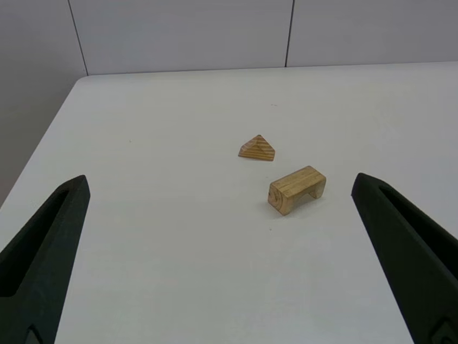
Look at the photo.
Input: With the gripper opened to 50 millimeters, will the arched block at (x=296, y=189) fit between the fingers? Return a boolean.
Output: True
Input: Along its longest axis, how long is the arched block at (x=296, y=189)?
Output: Roughly 68 millimeters
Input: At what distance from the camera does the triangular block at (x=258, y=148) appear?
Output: Roughly 480 millimeters
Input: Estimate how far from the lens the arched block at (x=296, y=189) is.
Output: Roughly 386 millimeters
